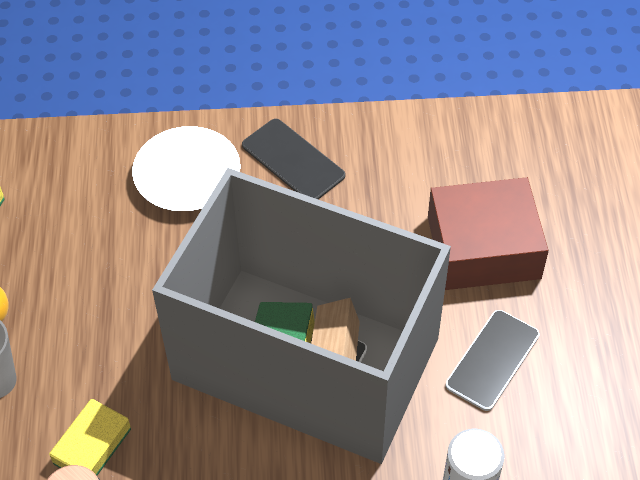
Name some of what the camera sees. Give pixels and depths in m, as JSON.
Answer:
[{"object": "plate", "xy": [183, 167], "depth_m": 1.852}, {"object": "box", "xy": [488, 232], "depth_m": 1.697}]

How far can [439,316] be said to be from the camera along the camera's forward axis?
1.620 m

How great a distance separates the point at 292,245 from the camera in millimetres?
1638

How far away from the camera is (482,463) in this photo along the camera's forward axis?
1447 millimetres

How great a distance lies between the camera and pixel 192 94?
2.815 metres

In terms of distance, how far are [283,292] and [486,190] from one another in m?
0.316

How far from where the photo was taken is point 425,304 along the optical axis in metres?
1.471

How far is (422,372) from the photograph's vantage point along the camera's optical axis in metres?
1.649

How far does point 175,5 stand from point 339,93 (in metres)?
0.480

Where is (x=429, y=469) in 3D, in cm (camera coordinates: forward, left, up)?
(157.5, -13.8, -28.9)

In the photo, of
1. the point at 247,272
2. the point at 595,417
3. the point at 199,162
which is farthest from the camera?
the point at 199,162

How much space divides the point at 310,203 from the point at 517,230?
32.2cm

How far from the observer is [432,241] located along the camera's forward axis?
1508 millimetres

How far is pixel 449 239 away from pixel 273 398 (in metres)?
0.332

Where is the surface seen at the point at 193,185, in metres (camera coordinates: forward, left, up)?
(1.833, 0.186, 0.080)

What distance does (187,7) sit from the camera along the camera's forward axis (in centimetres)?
297.3

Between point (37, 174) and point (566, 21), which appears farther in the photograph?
point (566, 21)

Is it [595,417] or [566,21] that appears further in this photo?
[566,21]
